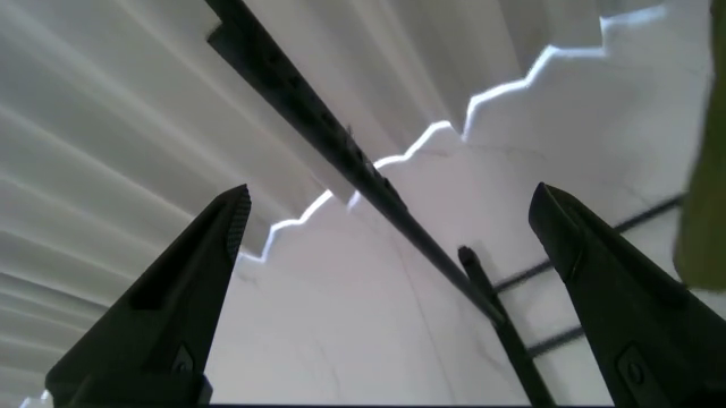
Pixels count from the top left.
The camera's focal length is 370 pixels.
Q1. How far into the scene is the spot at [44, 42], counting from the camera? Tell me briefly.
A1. About 0.788 m from the camera.

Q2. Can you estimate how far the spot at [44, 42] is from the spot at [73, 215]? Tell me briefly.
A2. Around 0.493 m, point to point.

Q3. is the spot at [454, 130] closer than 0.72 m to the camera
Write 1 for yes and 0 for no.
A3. 0

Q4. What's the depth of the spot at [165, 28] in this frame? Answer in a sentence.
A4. It's about 0.809 m away.

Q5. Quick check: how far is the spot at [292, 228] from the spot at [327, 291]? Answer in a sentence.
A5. It's about 0.334 m.

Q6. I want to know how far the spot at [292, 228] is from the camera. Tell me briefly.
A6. Estimated at 1.317 m.

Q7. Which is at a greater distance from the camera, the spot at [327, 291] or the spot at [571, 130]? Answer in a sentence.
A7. The spot at [327, 291] is further.

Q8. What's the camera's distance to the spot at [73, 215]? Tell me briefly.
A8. 1.057 m, roughly.

